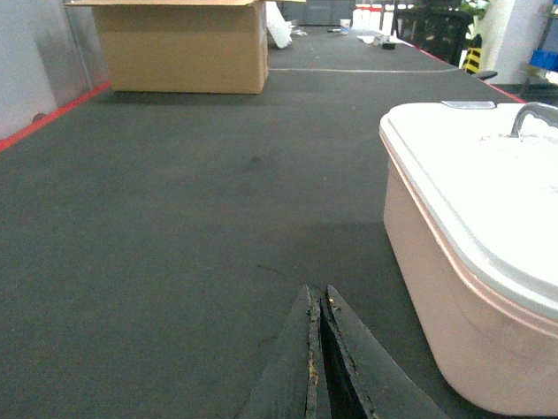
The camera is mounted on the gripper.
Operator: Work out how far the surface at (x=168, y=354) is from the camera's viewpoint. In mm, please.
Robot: 333
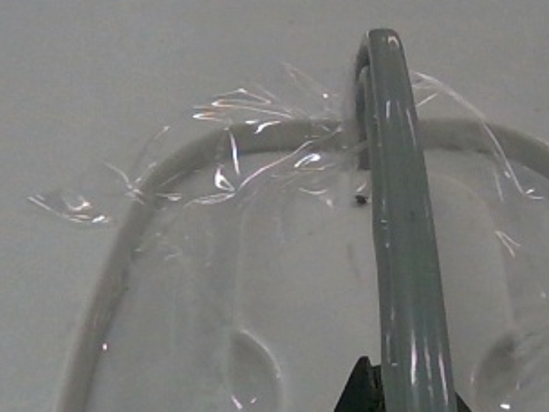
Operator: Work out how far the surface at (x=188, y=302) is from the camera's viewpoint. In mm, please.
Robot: 131
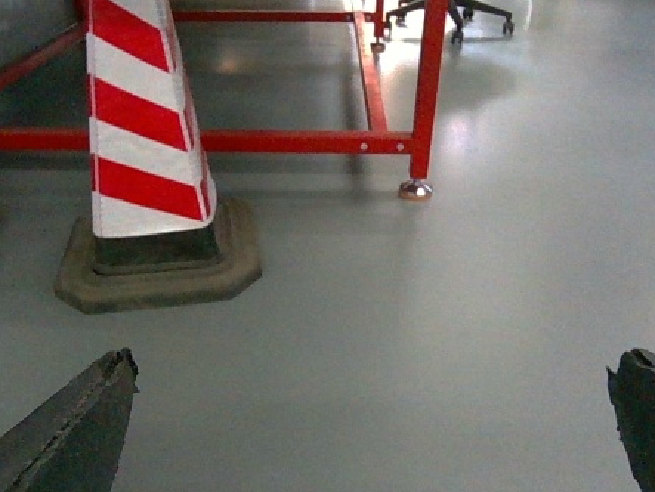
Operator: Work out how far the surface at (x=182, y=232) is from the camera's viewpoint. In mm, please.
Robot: 1071
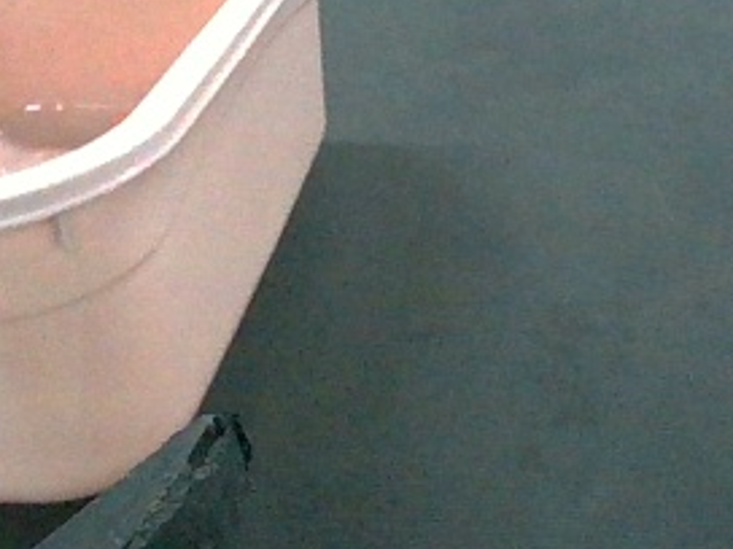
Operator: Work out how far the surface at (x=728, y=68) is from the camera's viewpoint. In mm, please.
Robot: 659
